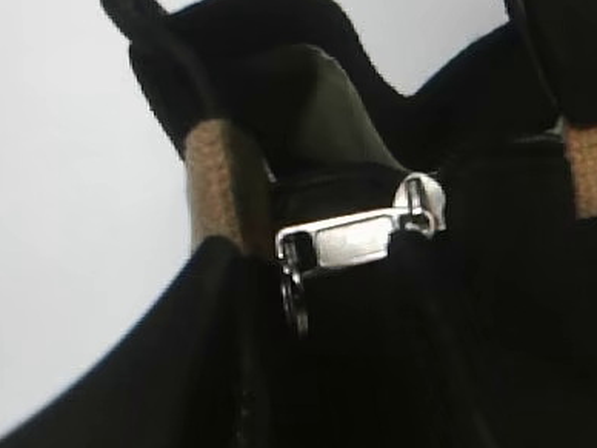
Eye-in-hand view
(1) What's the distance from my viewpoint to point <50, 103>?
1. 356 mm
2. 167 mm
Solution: 1
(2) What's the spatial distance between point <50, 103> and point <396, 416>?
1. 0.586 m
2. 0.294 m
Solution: 2
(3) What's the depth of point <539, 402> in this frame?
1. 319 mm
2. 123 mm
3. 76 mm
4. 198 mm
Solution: 3
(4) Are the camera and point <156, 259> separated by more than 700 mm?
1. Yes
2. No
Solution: 2
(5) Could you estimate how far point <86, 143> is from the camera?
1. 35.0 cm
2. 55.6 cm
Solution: 1
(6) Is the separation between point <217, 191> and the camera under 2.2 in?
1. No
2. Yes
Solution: 1
